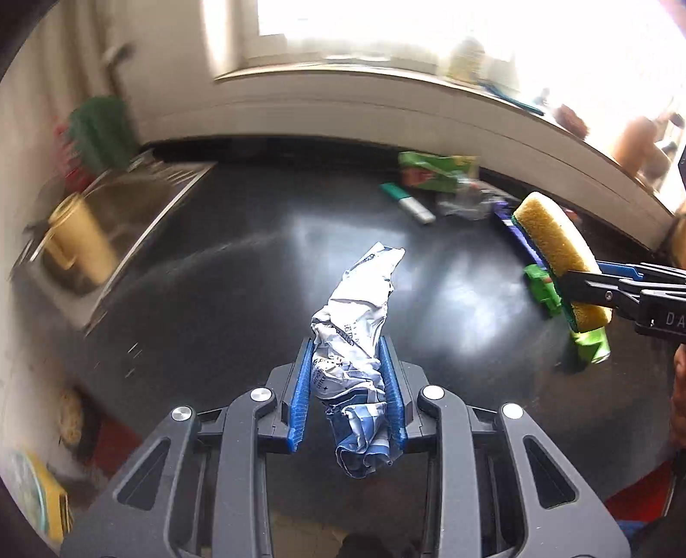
Prompt: Give me the direct distance from the black counter at (239, 291) to the sponge at (554, 252).
A: 43.9 centimetres
B: 29.8 centimetres
C: 64.5 centimetres
Response: B

Prompt: Give me the direct distance from the steel sink at (118, 218) to the spot at pixel (494, 118).
A: 142.7 centimetres
B: 72.9 centimetres
Response: B

Prompt: Give me the direct distance from the spot at pixel (399, 229) to the spot at pixel (416, 463).
A: 13.0 centimetres
B: 28.4 centimetres
Response: B

Prompt: Give me the direct distance from the spot at pixel (405, 85) to the spot at pixel (298, 345).
A: 40.7 centimetres
B: 66.9 centimetres
Response: A

Prompt: Give me the direct distance from the spot at pixel (180, 307) to the spot at pixel (243, 194).
A: 39.6 centimetres
B: 12.0 centimetres
C: 6.6 centimetres
D: 21.8 centimetres
Response: D

